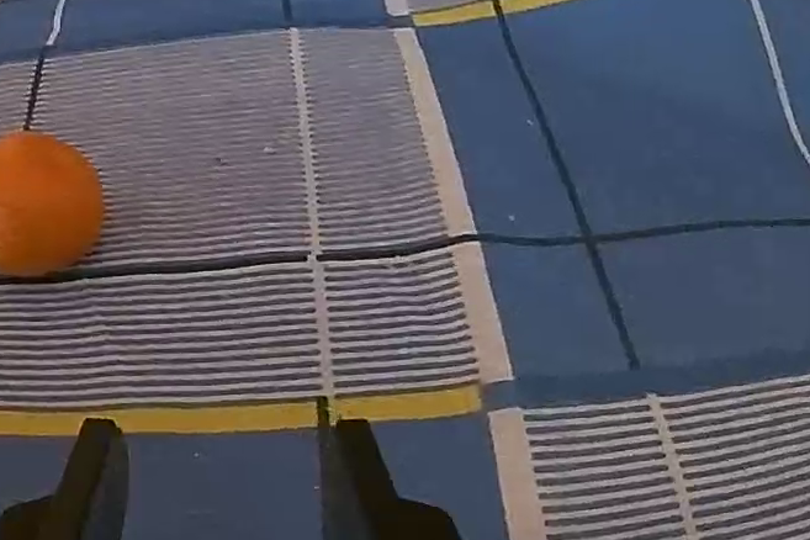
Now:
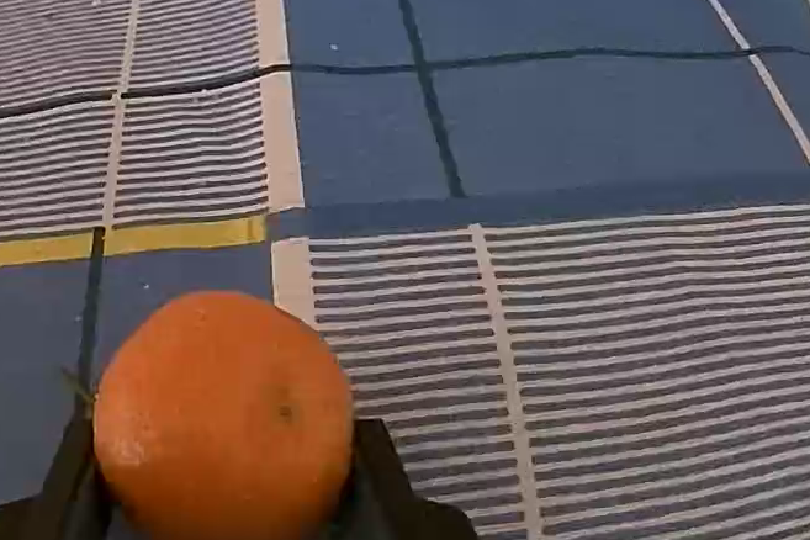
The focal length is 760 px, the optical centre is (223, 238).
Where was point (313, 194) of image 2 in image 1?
[519, 366]
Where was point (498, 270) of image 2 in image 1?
[674, 435]
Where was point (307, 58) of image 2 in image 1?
[491, 229]
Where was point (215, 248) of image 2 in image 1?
[436, 418]
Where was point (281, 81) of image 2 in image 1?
[472, 252]
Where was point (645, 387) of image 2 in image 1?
[788, 528]
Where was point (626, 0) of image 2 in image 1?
[747, 169]
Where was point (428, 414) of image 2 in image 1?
out of view
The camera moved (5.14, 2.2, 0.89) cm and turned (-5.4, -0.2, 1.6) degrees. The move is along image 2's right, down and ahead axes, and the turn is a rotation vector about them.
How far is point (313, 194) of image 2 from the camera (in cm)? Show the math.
Same point in image 1: (519, 366)
Lens distortion: too large to triangulate
Depth ≈ 16.2 cm
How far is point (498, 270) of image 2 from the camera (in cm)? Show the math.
Same point in image 1: (674, 435)
Lens distortion: too large to triangulate
Depth ≈ 14.3 cm
